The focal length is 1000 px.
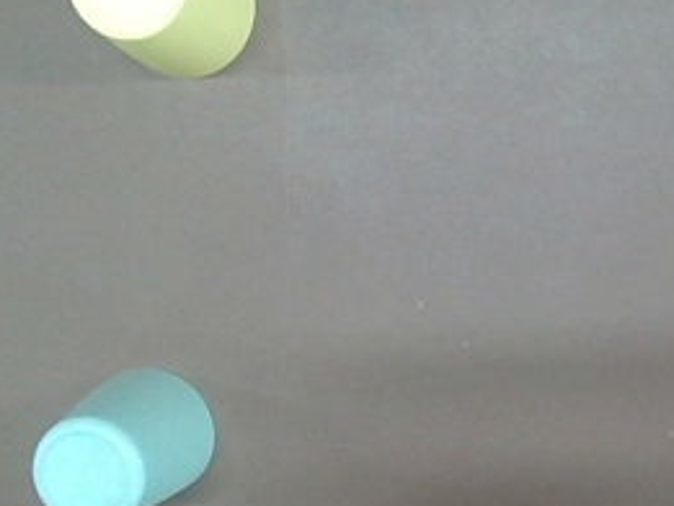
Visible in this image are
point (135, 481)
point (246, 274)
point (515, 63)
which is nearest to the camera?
point (135, 481)

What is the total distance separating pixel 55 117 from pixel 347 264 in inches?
7.02

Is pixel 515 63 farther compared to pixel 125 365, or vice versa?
pixel 125 365

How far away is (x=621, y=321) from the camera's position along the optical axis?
0.527m

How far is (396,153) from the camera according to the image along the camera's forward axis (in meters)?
0.544

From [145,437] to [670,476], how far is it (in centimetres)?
27.9

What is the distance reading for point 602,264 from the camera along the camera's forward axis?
527 mm

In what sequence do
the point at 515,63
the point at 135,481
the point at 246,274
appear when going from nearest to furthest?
the point at 135,481 → the point at 515,63 → the point at 246,274

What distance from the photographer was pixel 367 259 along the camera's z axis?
1.807 feet

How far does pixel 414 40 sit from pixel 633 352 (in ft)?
0.672

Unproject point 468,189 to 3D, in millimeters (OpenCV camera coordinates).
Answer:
(72, -34, 538)

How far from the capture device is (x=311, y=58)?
1.801 ft

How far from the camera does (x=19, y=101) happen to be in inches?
22.83

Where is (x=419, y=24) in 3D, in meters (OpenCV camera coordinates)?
(0.045, -0.120, 0.537)

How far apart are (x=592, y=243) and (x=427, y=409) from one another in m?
0.129

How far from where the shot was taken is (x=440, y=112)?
53.8 cm

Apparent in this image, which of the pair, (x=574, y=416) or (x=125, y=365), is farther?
(x=125, y=365)

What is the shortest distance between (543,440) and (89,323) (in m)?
0.262

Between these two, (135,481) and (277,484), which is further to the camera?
(277,484)

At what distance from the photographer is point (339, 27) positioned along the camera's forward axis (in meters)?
0.545

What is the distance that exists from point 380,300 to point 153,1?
0.191 m

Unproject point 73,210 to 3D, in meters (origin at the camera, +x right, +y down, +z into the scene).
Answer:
(-0.143, -0.022, 0.579)

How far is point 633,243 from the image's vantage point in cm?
52.3
